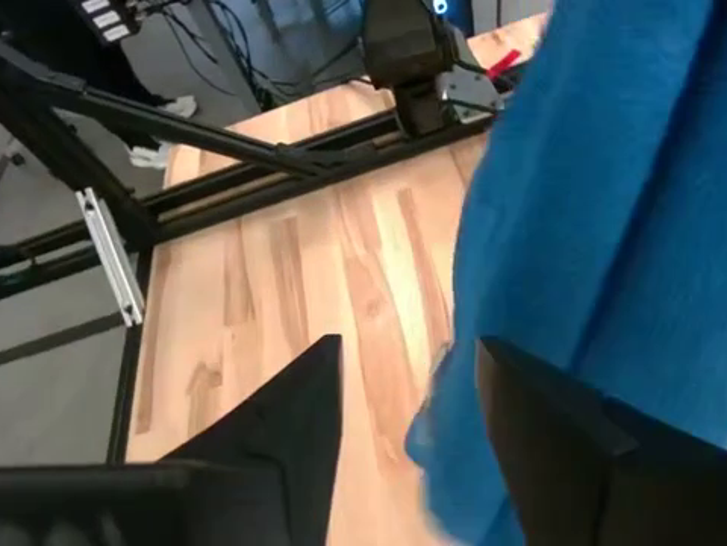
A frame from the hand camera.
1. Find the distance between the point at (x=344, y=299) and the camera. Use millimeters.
477 mm
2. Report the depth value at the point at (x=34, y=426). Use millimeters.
1569 mm
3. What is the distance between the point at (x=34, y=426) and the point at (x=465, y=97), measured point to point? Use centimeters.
169.6 cm
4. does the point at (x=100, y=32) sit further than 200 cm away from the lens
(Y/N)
N
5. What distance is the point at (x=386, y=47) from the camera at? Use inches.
17.7 in
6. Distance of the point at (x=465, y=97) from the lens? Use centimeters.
51.9 cm
